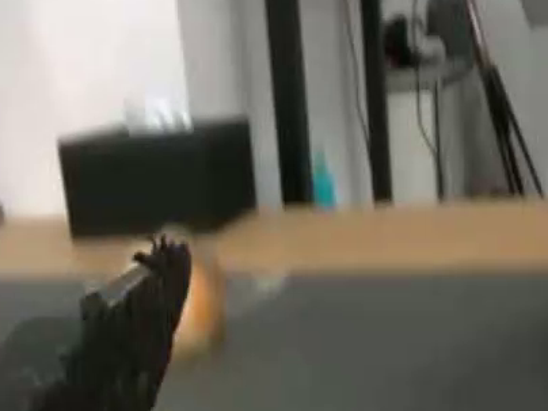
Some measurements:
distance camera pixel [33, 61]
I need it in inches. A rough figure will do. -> 41 inches
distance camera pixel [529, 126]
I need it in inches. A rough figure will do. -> 115 inches
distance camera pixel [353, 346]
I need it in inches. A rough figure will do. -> 19 inches
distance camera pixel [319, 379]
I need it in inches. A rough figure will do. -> 18 inches
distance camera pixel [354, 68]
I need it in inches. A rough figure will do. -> 64 inches
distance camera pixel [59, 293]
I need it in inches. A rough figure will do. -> 28 inches
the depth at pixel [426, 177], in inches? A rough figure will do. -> 79 inches
